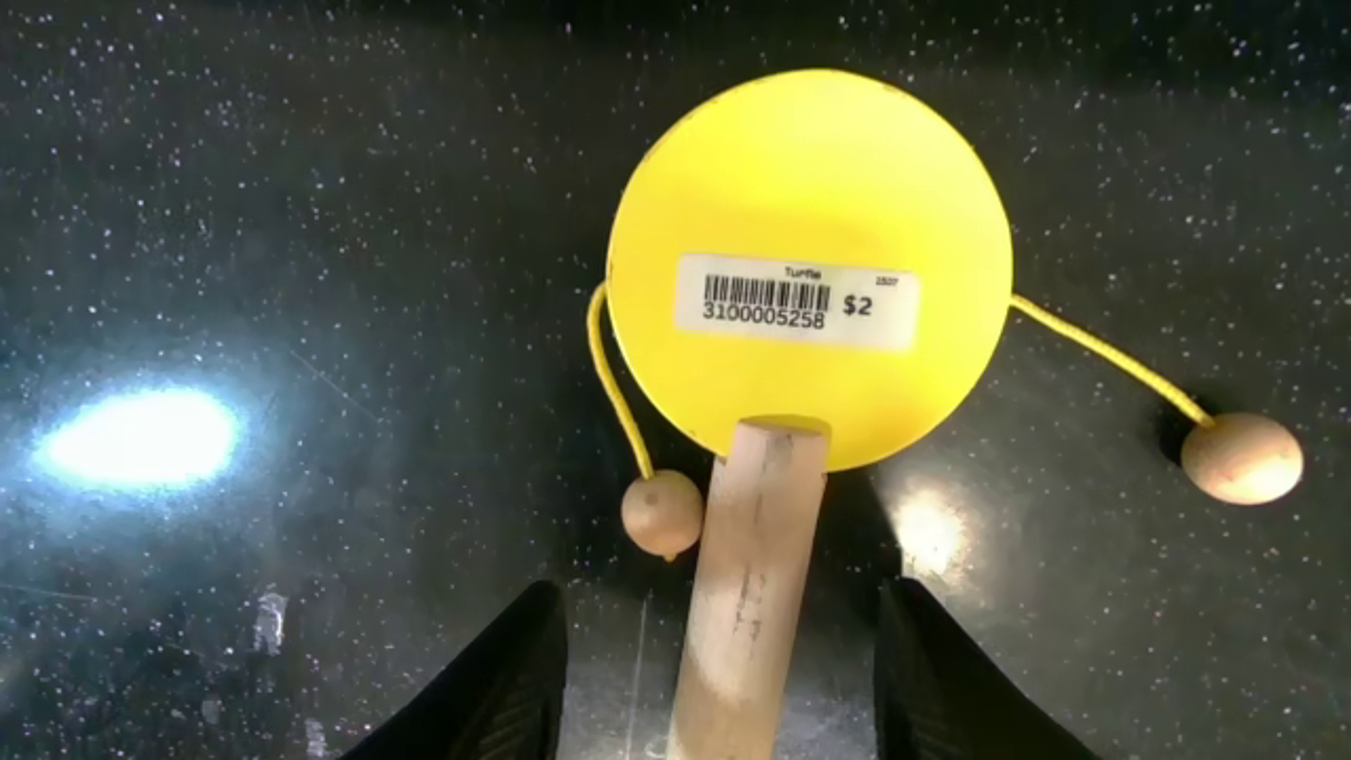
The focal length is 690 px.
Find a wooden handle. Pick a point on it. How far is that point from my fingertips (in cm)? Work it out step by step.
Where the fingertips would meet: pixel (674, 599), depth ≈ 9.9 cm
Wooden handle: pixel (744, 581), depth ≈ 8.5 cm
Ahead = object depth - fingertip depth = 8.5 - 9.9 = -1.4 cm
Right of the fingertips ≈ 0.9 cm
Down from the fingertips ≈ -0.6 cm
Distance = √(ahead² + right² + down²) = √((-1.4)² + 0.9² + (-0.6)²) = 1.8 cm
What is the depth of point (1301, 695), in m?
0.104
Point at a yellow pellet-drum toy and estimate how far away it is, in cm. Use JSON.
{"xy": [809, 267], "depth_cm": 8.3}
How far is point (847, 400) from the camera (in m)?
0.085
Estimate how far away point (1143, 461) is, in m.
0.097
